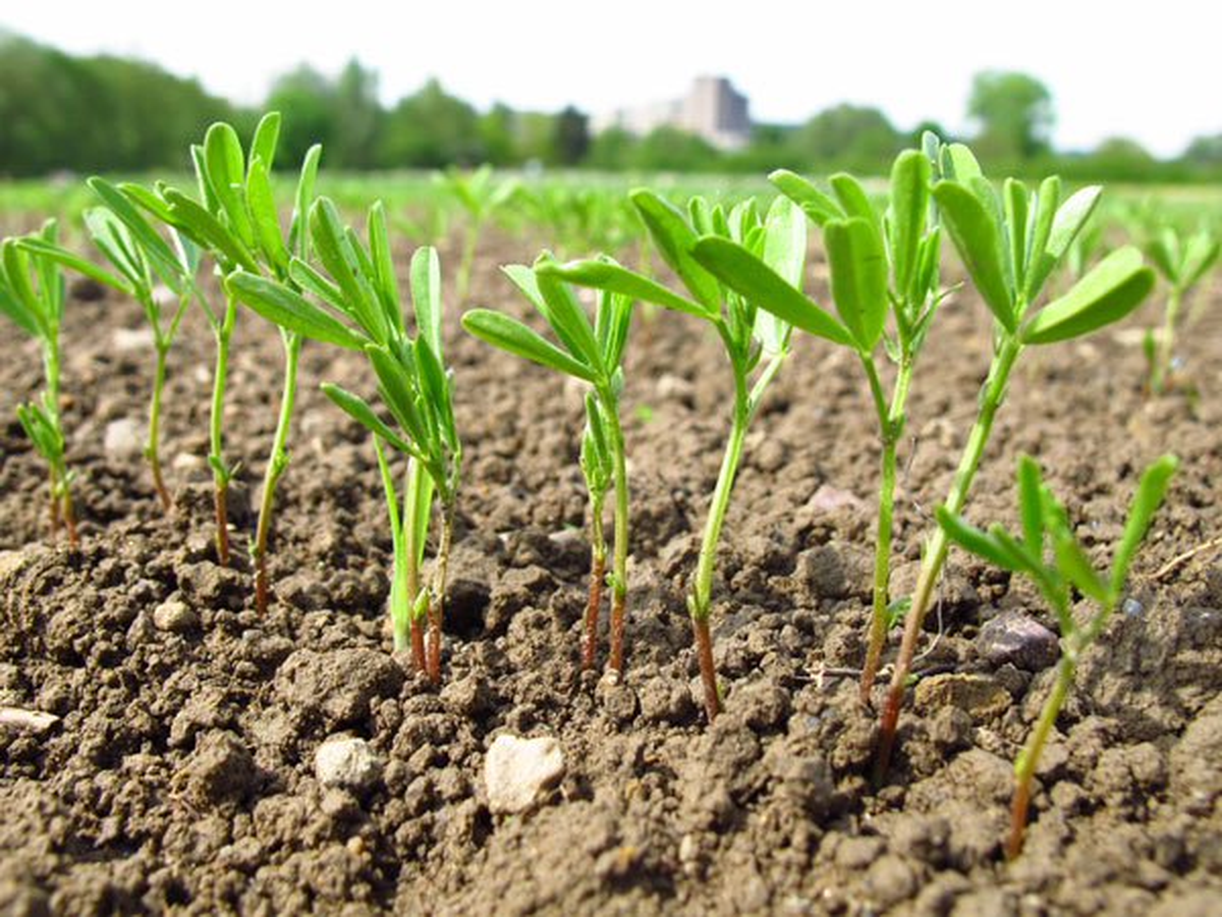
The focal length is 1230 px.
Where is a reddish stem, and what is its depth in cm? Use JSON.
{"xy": [593, 612], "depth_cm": 19.8}
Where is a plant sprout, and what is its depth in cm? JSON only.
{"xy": [1009, 292], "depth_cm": 15.6}
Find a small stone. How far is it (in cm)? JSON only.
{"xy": [964, 693], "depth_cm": 18.8}
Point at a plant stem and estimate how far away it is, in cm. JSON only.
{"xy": [939, 547], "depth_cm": 16.3}
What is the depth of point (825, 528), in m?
0.24
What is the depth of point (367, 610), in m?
0.23
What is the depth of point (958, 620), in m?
0.21
